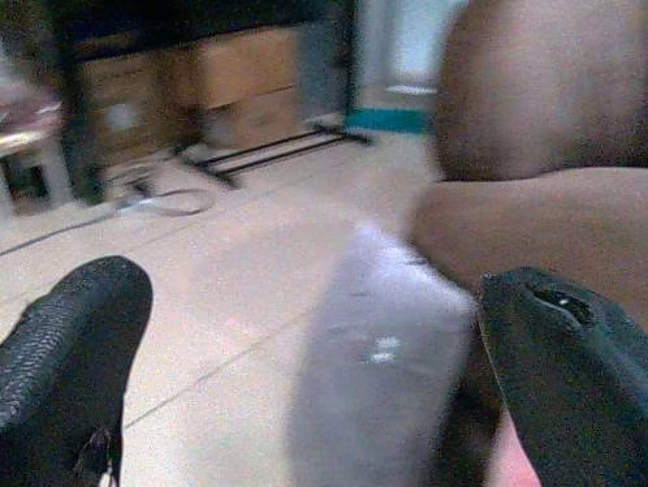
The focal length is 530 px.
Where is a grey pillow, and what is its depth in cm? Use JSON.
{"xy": [393, 324], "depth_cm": 58.0}
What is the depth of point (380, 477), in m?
0.62
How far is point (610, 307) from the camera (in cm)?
7.5
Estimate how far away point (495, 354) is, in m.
0.10
